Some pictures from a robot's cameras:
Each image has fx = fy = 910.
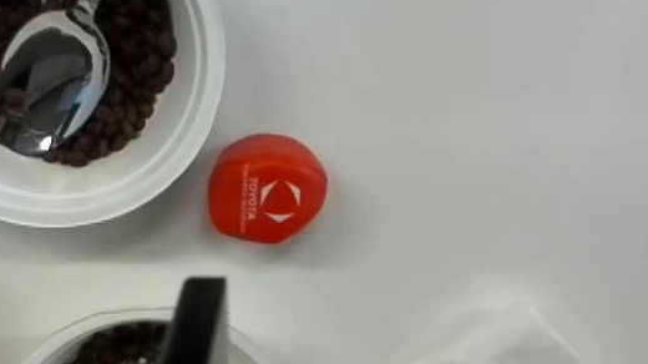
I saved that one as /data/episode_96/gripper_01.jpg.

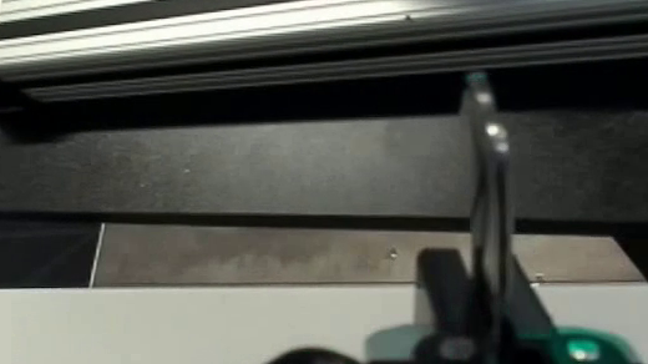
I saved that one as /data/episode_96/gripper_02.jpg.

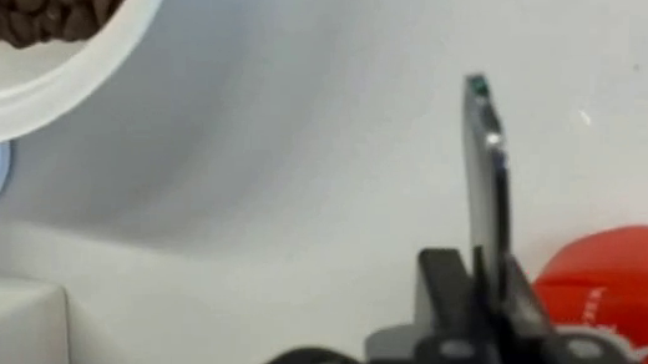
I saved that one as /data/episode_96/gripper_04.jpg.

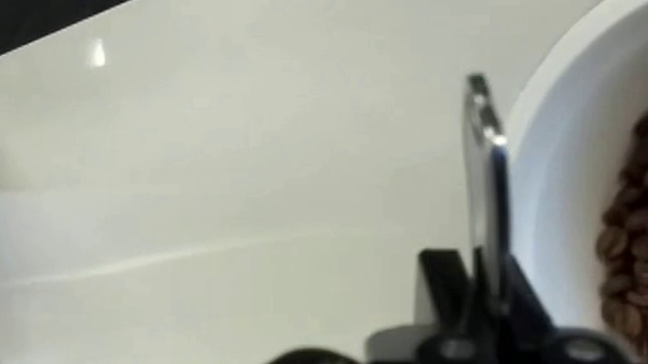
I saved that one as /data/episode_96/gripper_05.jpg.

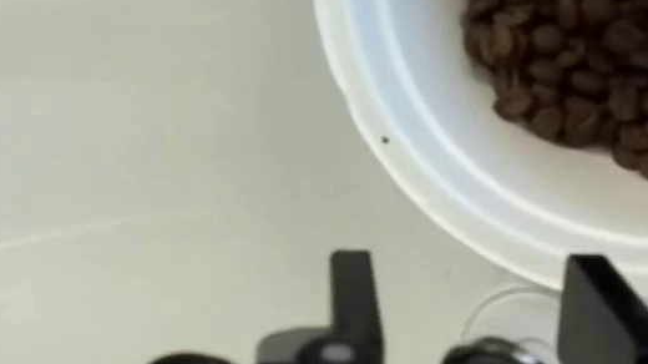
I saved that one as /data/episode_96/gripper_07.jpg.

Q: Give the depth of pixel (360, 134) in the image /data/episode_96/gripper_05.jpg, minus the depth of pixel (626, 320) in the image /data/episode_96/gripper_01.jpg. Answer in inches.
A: -6.3
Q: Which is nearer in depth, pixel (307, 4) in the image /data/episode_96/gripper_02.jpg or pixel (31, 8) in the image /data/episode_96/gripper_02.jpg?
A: pixel (307, 4) in the image /data/episode_96/gripper_02.jpg
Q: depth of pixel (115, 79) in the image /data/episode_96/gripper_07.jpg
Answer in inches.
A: 13.4
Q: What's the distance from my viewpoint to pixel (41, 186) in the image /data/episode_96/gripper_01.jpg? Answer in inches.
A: 18.0
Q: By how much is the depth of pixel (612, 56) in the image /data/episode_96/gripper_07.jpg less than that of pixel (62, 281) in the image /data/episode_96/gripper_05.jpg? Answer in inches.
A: 13.0
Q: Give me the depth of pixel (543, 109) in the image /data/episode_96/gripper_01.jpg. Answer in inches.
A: 19.4
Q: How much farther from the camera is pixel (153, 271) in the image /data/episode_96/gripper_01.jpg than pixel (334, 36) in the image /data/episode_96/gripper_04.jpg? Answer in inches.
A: 9.3
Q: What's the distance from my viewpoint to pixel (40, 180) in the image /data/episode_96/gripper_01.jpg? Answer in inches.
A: 18.0
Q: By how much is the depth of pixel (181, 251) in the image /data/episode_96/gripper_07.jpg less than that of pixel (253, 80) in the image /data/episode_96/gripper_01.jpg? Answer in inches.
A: 5.6
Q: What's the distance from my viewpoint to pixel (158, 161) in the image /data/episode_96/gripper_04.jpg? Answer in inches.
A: 10.9
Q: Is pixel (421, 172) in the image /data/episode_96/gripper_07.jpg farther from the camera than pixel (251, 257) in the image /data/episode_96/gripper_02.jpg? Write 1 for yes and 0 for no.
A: 0
